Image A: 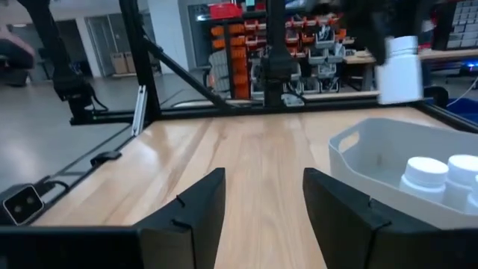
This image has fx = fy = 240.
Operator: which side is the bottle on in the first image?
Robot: Right
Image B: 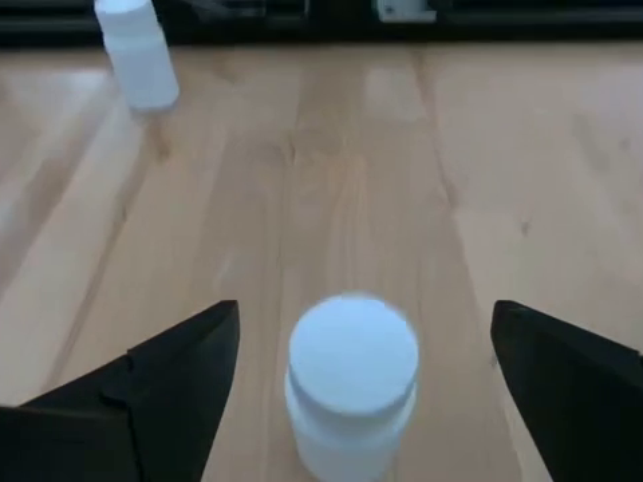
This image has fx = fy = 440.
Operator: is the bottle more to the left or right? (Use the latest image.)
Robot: Left
